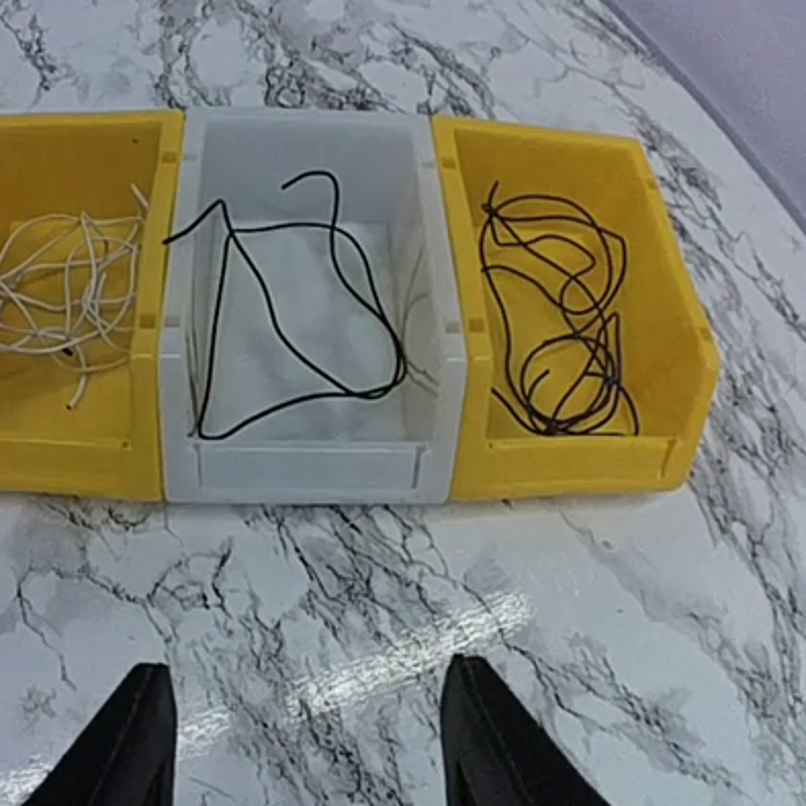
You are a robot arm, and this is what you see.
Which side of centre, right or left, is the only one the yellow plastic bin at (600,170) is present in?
Right
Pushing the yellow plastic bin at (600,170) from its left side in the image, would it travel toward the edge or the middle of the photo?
The edge
